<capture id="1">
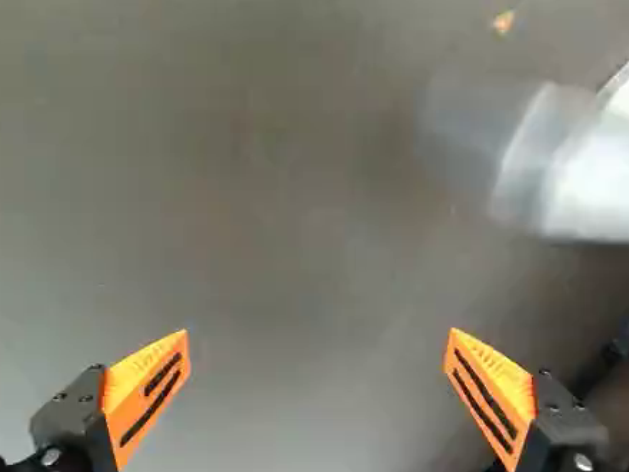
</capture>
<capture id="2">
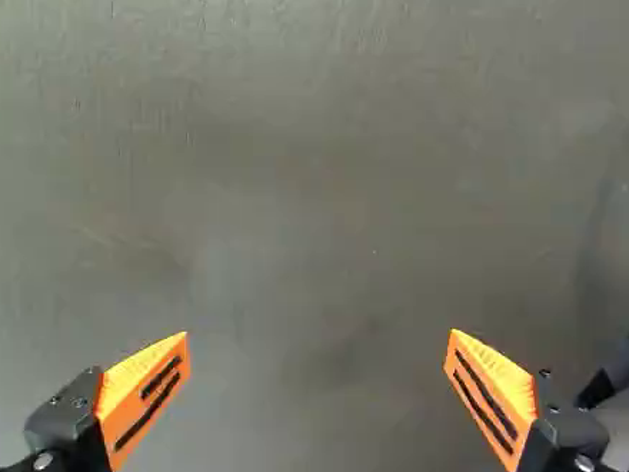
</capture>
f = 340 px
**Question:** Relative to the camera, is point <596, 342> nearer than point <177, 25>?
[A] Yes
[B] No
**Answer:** B

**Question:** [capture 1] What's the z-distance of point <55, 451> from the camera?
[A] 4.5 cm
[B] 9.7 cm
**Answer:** B

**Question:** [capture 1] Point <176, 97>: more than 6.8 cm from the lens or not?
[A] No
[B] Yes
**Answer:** B

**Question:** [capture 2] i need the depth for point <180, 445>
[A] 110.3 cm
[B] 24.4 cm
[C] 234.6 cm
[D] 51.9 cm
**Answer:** B

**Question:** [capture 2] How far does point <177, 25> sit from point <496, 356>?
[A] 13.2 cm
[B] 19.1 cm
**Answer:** B

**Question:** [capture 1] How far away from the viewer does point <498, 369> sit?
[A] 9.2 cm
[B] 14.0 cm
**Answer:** B

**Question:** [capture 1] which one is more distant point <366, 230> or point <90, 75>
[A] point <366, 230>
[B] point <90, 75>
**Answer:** A

